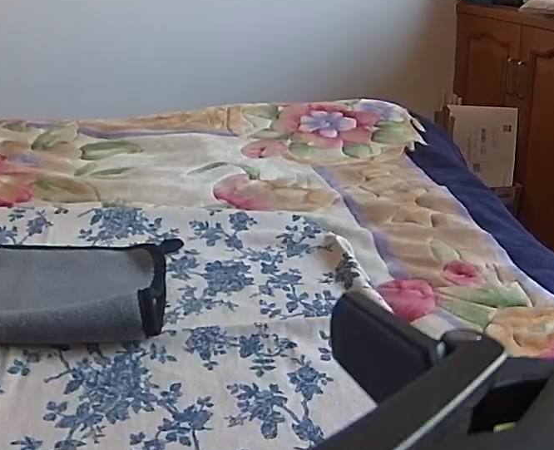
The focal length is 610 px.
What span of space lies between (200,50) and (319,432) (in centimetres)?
158.3

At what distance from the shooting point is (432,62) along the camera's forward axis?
194.9 centimetres

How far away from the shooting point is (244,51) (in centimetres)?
182.0

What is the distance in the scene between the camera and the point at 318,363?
1.466 ft

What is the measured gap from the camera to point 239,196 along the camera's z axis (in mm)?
817

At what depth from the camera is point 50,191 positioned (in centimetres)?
81.9

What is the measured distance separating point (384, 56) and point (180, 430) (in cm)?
172.7

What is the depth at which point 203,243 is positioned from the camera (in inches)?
25.33

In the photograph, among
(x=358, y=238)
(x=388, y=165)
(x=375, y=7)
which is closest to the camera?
(x=358, y=238)

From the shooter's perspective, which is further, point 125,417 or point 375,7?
point 375,7

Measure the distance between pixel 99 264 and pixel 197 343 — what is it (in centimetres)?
15.1

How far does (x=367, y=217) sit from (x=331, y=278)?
0.209 metres

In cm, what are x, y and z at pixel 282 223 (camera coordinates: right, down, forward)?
(0.6, -0.2, 70.1)

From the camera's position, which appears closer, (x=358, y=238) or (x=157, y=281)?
(x=157, y=281)

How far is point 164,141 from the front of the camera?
1007 millimetres

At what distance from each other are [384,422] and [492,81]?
6.026 feet

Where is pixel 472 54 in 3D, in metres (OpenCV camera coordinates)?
(0.640, -0.514, 1.846)

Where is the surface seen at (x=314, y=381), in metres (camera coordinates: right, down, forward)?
(0.030, 0.110, 0.426)

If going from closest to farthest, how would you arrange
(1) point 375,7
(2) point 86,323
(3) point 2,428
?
(3) point 2,428
(2) point 86,323
(1) point 375,7

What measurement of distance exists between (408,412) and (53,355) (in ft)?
1.311

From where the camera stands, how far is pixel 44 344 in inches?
17.10

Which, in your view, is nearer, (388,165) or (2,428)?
(2,428)

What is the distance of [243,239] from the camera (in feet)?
2.139
